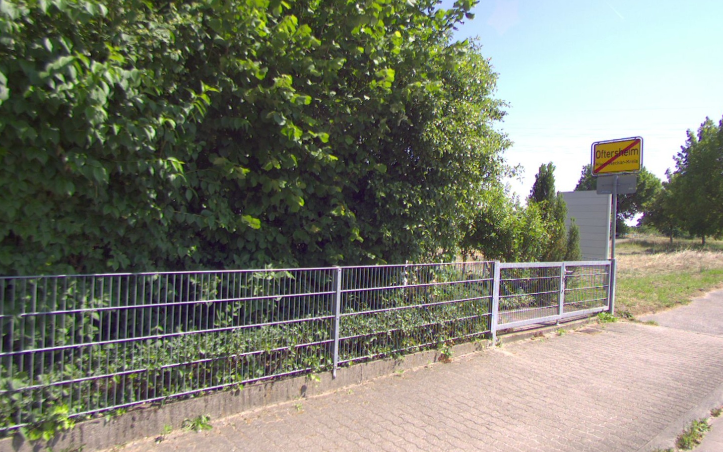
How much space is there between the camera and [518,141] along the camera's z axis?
6.38 metres

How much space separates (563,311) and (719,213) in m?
52.4

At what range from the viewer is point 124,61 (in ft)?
7.49

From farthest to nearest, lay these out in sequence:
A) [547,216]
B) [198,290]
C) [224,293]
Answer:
1. [547,216]
2. [224,293]
3. [198,290]

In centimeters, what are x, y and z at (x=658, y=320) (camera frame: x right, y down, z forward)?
(474, 145, 810)

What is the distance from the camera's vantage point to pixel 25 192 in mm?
2662

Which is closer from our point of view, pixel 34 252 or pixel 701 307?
pixel 34 252

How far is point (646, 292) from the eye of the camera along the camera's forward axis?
35.6 feet

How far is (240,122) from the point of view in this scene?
131 inches

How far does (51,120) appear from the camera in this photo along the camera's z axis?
2590 millimetres

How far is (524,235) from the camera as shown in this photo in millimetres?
8502

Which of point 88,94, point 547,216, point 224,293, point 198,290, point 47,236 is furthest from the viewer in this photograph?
point 547,216

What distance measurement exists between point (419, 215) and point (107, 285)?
9.61ft

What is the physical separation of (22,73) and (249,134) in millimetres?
1676

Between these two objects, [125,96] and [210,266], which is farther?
[210,266]

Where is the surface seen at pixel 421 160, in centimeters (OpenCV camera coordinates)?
(59, -63, 497)

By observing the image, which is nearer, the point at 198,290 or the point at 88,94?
the point at 88,94

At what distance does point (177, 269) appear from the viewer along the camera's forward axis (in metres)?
3.92

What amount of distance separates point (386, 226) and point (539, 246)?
4.79 meters

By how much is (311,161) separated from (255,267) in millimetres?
986

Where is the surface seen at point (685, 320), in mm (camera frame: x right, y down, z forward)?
(5282, 1484, 8321)

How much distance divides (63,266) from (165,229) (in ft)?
2.24

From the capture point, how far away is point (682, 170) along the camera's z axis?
50.4 m
